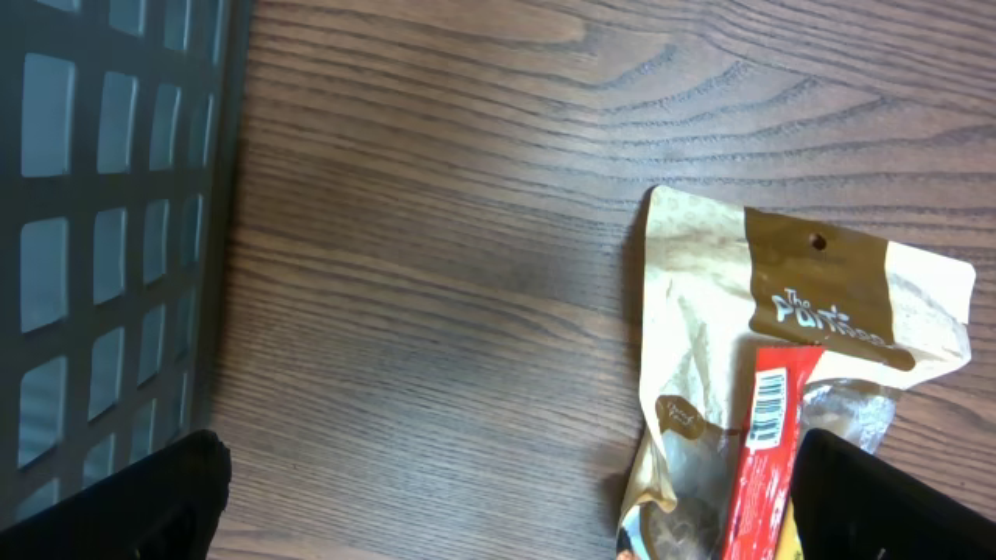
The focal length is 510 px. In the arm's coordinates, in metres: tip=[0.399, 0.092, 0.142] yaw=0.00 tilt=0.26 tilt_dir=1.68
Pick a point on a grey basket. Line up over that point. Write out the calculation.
Grey basket: pixel (94, 234)
Going straight down, the gripper lands at: (506, 290)
Offset right in the image ≈ -0.109 m
Offset up in the image ≈ 0.037 m
Image right, in the arm's axes = (cos(yaw), sin(yaw)) = (cos(0.00), sin(0.00)) = (1.000, 0.000)
Image up, in the arm's axes = (-sin(yaw), cos(yaw)) = (0.000, 1.000)
Move = offset right × image right + offset up × image up = -0.109 × (1.000, 0.000) + 0.037 × (0.000, 1.000) = (-0.109, 0.037) m
Goal = tip + move = (0.399, 0.092) + (-0.109, 0.037) = (0.290, 0.129) m
Distance to move = √((-0.109)² + 0.037²) = 0.115 m
Lined up already (within 0.02 m)? 0.115 ≥ 0.02, so no
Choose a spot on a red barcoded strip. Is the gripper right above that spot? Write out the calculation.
Red barcoded strip: pixel (766, 451)
Going straight down, the gripper lands at: (506, 290)
Offset right in the image ≈ 0.049 m
Offset up in the image ≈ 0.005 m, after correcting for the viewing angle (in raw pixels, the point is below the landing spot)
Image right, in the arm's axes = (cos(yaw), sin(yaw)) = (cos(0.00), sin(0.00)) = (1.000, 0.000)
Image up, in the arm's axes = (-sin(yaw), cos(yaw)) = (0.000, 1.000)
Move = offset right × image right + offset up × image up = 0.049 × (1.000, 0.000) + 0.005 × (0.000, 1.000) = (0.049, 0.005) m
Goal = tip + move = (0.399, 0.092) + (0.049, 0.005) = (0.448, 0.097) m
Distance to move = √(0.049² + 0.005²) = 0.049 m
Lined up (within 0.02 m)? 0.049 ≥ 0.02, so no
